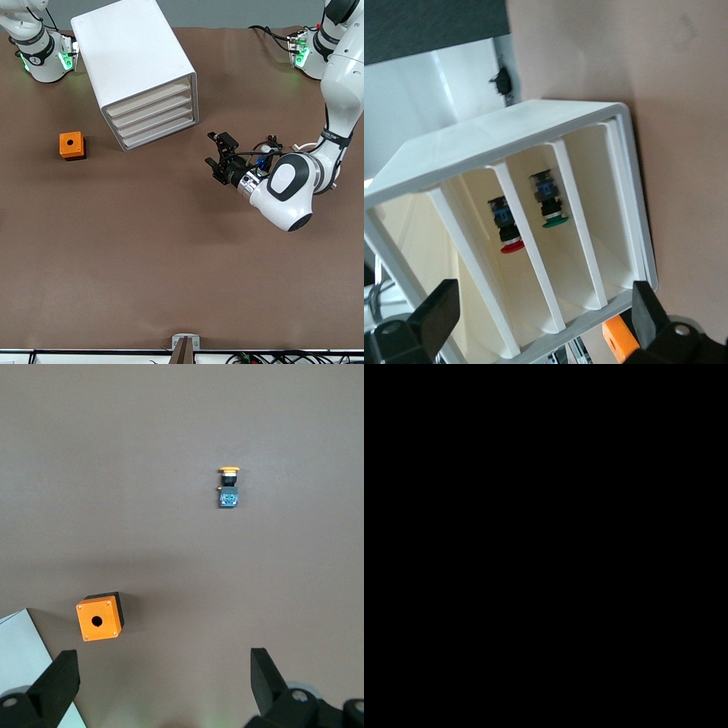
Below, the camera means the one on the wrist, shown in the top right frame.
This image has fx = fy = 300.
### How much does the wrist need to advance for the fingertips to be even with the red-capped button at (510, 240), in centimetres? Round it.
24 cm

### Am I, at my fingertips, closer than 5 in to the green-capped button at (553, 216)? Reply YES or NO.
NO

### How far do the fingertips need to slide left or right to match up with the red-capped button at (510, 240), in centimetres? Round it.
Left: 6 cm

